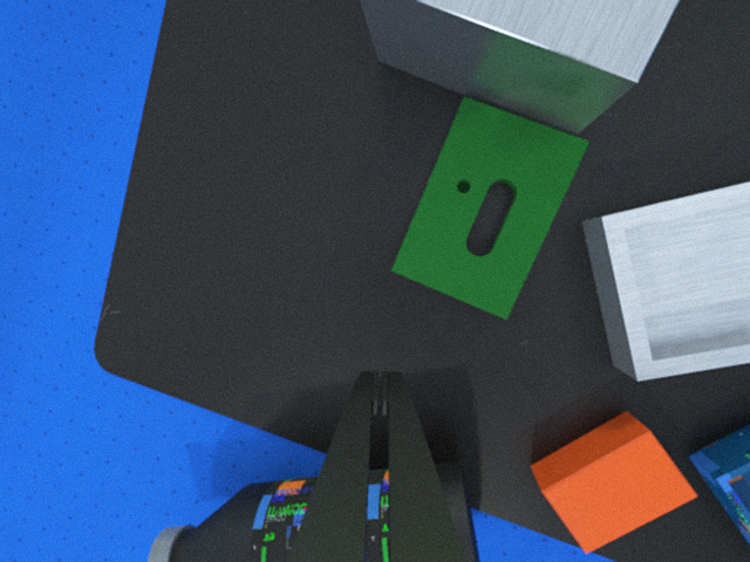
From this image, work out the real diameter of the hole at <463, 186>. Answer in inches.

~0.3 in.

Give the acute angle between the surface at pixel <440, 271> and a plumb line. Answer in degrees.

~90 deg.

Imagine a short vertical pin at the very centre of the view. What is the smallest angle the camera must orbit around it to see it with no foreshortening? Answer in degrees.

~80 deg.

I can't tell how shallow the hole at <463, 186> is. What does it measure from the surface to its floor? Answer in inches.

~0.3 in.

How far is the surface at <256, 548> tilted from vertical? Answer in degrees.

~54 deg.

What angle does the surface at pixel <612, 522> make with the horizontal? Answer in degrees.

~0 deg.

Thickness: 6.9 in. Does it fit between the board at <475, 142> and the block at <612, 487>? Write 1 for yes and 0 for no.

0

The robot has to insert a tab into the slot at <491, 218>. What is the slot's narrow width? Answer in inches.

~0.6 in.

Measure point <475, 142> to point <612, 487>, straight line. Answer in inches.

~7.6 in.

